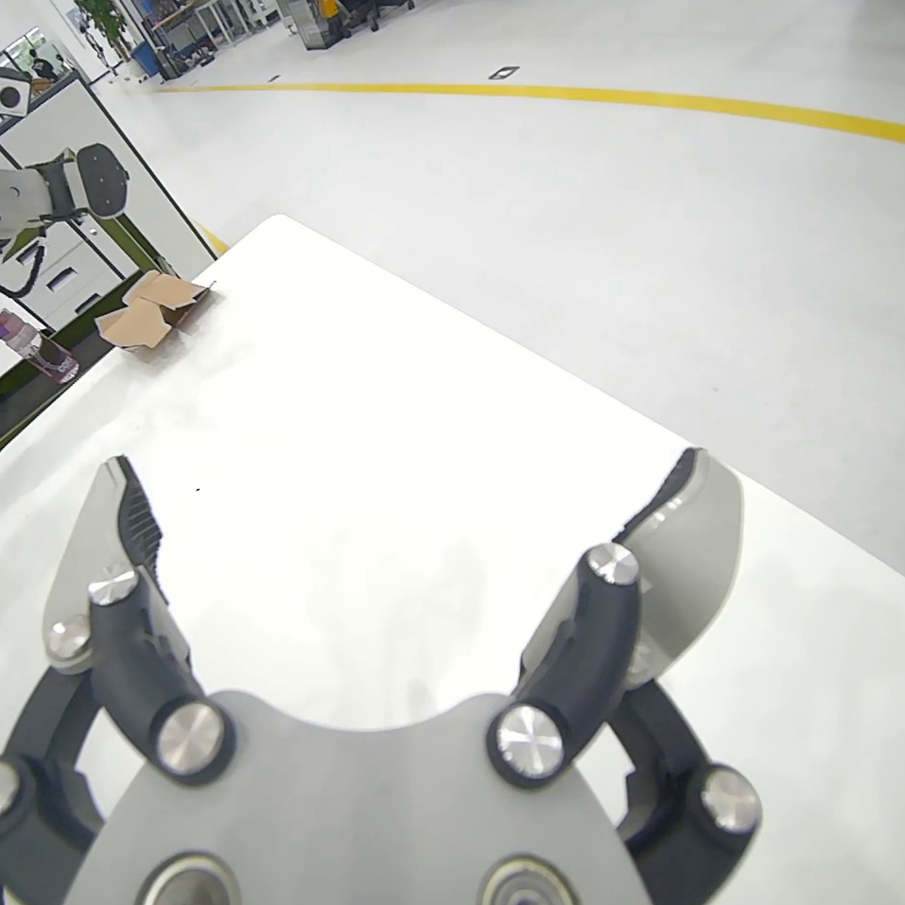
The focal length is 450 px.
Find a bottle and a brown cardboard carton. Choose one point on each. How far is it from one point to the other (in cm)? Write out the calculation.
Bottle: at (7, 327), depth ≈ 91.6 cm
Brown cardboard carton: at (158, 300), depth ≈ 63.7 cm
Offset in the image plane ≈ 47.5 cm
Depth offset = 91.6 - 63.7 = 27.9 cm
Straight-line distance = √(offset in the image plane² + depth offset²) = √(47.5² + 27.9²) = 55.1 cm
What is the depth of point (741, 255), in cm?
106.8
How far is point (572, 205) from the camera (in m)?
1.410
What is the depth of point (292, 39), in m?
4.092
